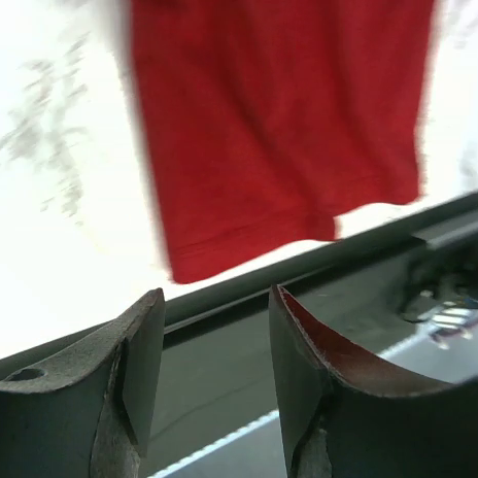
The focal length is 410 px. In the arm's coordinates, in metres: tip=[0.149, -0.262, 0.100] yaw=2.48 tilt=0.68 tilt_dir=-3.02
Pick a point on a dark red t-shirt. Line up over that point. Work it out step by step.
Dark red t-shirt: at (280, 103)
Spot straight below the gripper: (133, 223)
Offset right in the picture ≈ 0.080 m
Offset up in the picture ≈ 0.061 m
Picture right, in the arm's axes = (cos(yaw), sin(yaw)) = (cos(2.48), sin(2.48)) = (-0.789, 0.614)
Picture up, in the arm's axes = (-sin(yaw), cos(yaw)) = (-0.614, -0.789)
Move = offset right * picture right + offset up * picture up = 0.080 * (-0.789, 0.614) + 0.061 * (-0.614, -0.789) = (-0.101, 0.001) m
Goal = tip + move = (0.149, -0.262) + (-0.101, 0.001) = (0.048, -0.261) m
Length of the move = sqrt((-0.101)^2 + 0.001^2) = 0.101 m
Lined up to begin with (within 0.02 m)? 0.101 >= 0.02, so no
